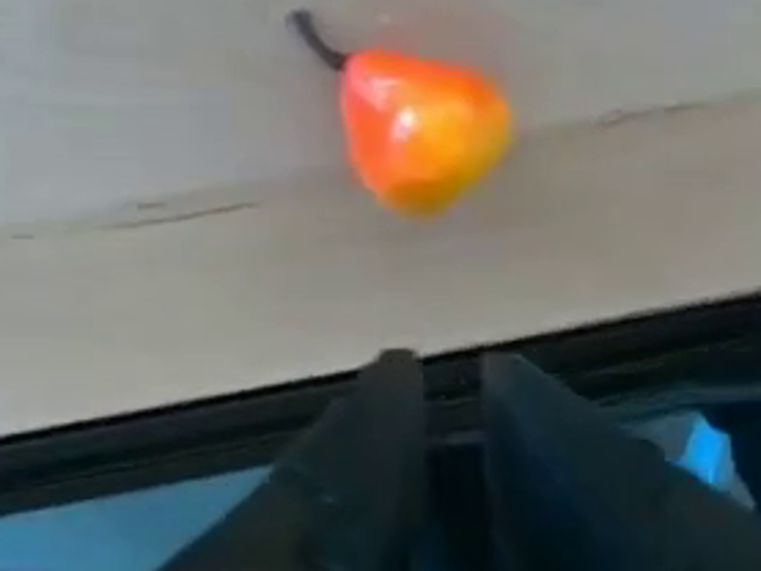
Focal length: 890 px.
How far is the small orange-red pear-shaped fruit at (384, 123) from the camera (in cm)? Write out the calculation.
Actual size ≈ 3.0 cm
Endpoints: (364, 185), (408, 55)
Size in pixels = √((408 − 364)² + (185 − 55)²) = 137 px
Distance = focal length × actual size ÷ size in pixels = 890 × 3.0 ÷ 137 = 19.5 cm
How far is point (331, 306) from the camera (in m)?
0.228
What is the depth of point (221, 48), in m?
0.196
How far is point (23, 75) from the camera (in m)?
0.193
